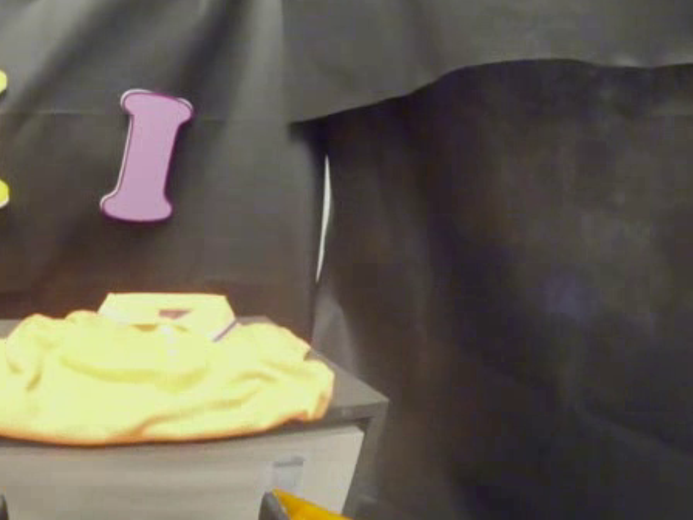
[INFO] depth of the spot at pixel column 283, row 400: 354mm.
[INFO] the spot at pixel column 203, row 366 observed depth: 359mm.
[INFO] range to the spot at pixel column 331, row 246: 981mm.
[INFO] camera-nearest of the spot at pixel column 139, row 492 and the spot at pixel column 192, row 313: The spot at pixel column 139, row 492.
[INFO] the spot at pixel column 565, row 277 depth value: 607mm.
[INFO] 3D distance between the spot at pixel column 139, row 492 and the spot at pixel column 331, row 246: 721mm.
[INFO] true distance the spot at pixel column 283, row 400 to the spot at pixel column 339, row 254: 625mm.
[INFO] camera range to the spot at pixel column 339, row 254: 965mm.
